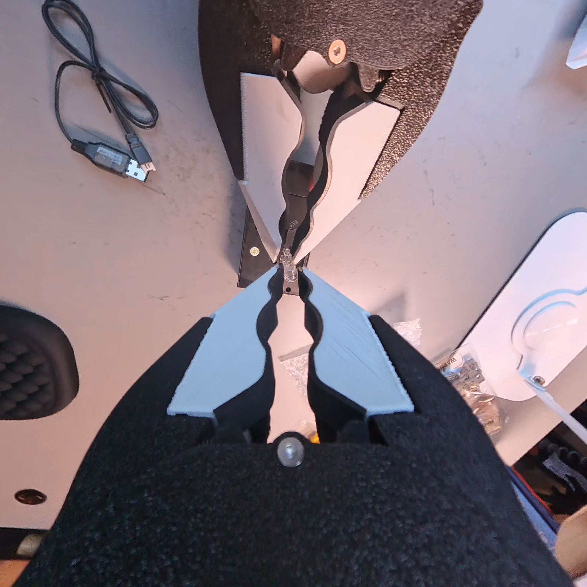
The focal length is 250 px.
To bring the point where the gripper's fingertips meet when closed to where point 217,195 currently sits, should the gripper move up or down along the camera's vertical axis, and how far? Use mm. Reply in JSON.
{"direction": "up", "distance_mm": 66}

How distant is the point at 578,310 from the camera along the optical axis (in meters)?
0.29

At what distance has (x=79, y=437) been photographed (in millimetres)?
291

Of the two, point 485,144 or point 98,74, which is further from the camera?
point 485,144

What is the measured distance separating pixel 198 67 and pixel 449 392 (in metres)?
0.23

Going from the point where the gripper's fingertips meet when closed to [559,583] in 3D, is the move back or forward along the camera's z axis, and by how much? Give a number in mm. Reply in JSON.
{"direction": "back", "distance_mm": 113}

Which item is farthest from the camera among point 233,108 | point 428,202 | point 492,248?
point 492,248

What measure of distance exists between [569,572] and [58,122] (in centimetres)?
50.4

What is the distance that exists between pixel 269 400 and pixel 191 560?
37 mm

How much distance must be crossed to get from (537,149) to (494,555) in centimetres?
30.2

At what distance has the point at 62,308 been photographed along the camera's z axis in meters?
0.23

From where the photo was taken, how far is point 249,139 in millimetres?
107

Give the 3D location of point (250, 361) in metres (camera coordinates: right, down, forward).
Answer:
(-0.013, 0.021, 0.077)

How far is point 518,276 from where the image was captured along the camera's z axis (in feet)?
0.86

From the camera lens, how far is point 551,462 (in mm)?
1507

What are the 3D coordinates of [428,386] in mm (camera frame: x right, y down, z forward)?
(38, 26, 70)

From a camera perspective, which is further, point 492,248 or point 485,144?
point 492,248

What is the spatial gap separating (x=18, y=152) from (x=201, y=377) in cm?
23.5

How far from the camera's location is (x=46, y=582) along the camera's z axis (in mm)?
39

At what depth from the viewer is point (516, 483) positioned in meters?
0.31

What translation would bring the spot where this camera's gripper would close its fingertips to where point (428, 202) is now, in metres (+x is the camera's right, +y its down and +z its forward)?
(0.123, -0.068, 0.071)

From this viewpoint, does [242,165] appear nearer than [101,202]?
Yes

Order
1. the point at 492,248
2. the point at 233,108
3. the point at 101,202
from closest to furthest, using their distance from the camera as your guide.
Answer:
the point at 233,108 < the point at 101,202 < the point at 492,248

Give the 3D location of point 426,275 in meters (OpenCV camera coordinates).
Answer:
(0.137, -0.019, 0.254)

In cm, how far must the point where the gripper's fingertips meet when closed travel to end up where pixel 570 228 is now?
29.6

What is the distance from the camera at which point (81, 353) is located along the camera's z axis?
247 millimetres

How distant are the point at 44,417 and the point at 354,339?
0.37 meters
